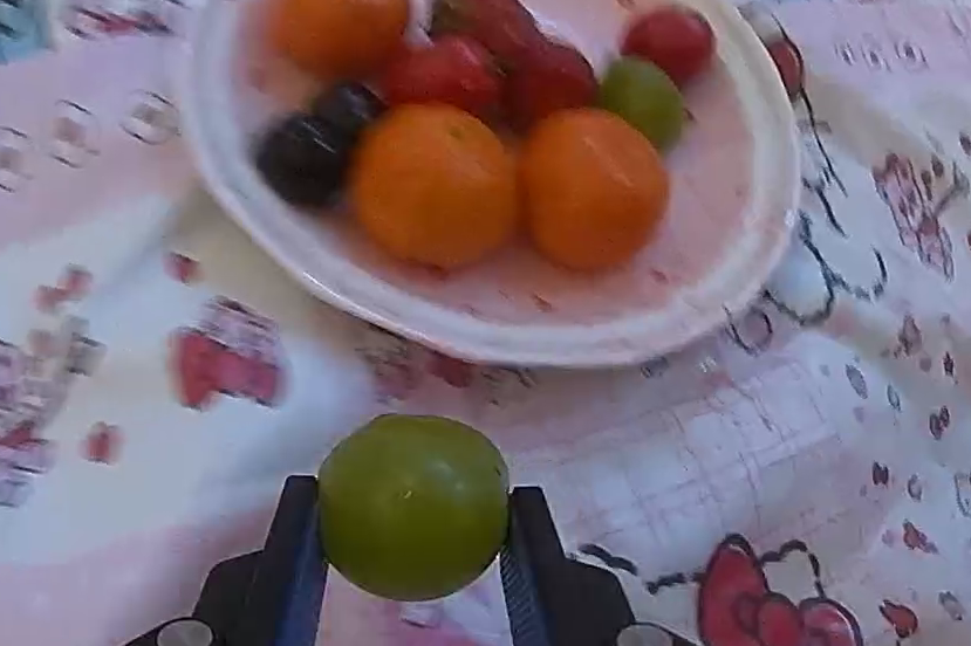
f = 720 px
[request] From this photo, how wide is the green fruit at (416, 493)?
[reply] 0.030 m.
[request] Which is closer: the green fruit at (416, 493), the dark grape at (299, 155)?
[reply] The green fruit.
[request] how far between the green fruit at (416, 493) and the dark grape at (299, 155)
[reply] 0.108 m.
